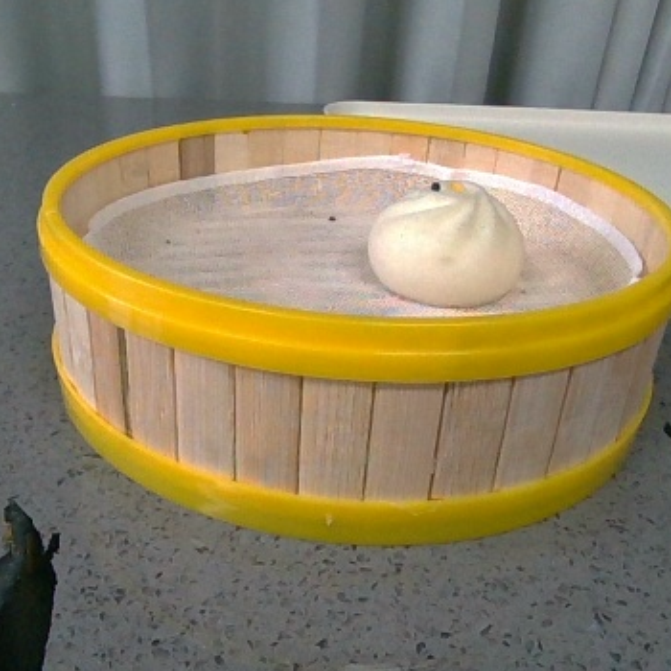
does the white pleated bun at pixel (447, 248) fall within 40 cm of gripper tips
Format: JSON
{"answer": true}
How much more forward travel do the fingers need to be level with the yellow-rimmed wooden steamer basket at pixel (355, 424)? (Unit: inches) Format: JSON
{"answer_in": 3.3}
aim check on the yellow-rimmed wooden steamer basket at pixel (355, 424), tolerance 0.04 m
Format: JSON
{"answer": true}
